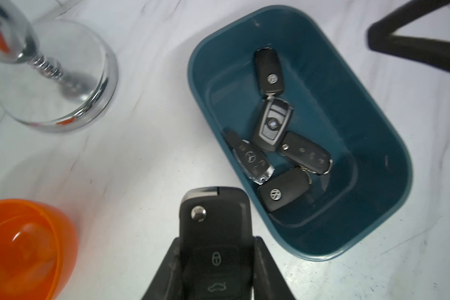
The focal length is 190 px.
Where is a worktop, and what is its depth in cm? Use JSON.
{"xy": [144, 132], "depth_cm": 24.5}
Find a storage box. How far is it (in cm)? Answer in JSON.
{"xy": [359, 117], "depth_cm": 21.5}
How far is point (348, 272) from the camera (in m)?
0.222
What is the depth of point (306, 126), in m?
0.252
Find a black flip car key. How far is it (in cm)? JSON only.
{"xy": [214, 223], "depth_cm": 7.6}
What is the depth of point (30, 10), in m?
0.277
